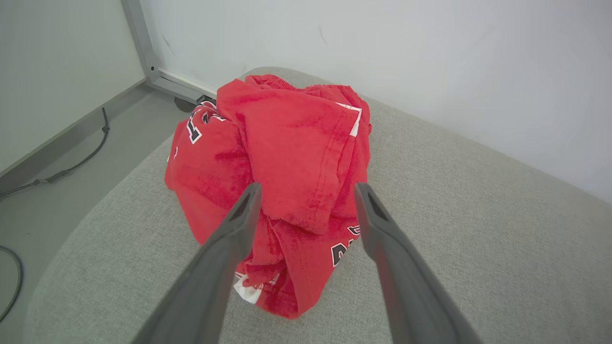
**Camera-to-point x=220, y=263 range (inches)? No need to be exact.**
3

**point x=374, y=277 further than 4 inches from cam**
Yes.

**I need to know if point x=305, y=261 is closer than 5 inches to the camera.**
No.

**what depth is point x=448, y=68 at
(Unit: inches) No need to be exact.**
19

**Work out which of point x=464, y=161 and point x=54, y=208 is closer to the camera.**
point x=464, y=161

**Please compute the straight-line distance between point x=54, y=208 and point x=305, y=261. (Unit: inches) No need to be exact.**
27

